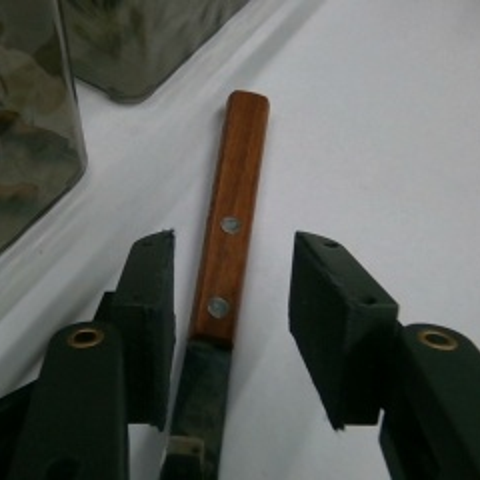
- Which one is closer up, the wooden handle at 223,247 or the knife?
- The knife
